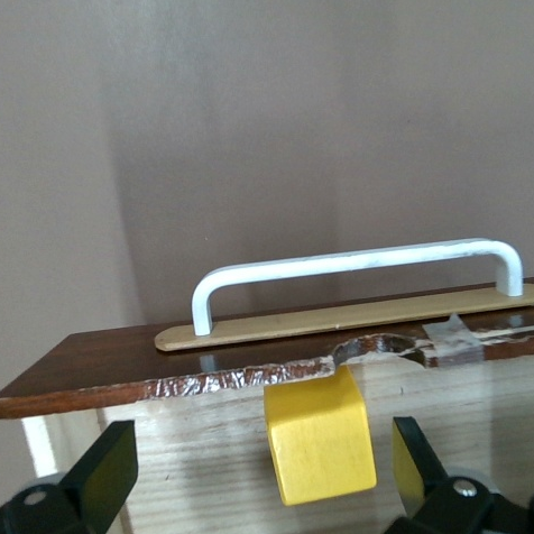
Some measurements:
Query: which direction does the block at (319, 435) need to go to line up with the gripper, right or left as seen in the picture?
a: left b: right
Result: a
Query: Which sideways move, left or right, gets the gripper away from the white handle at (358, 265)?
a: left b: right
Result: a
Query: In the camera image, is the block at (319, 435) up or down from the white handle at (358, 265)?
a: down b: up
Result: a
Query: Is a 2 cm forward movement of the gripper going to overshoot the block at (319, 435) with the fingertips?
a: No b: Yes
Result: a
